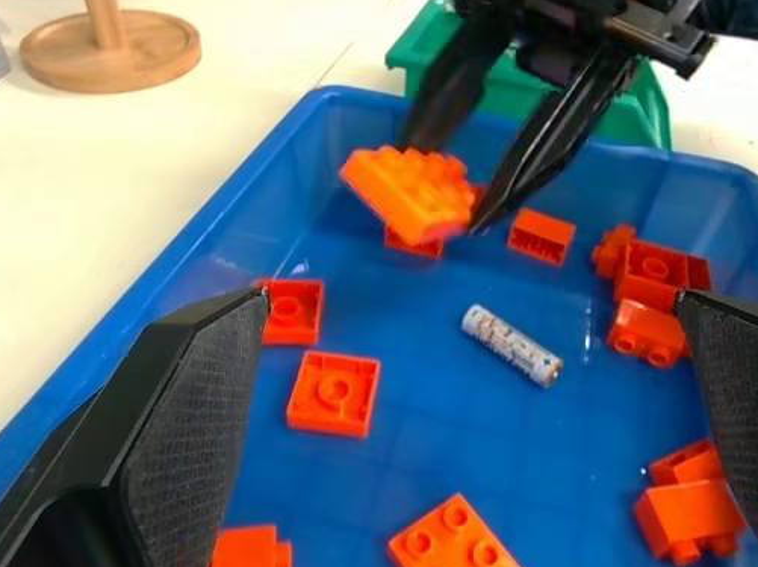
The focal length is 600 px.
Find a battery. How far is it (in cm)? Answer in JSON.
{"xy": [510, 345], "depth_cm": 25.2}
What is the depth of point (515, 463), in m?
0.224
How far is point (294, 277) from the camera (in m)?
0.287
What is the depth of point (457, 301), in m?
0.284
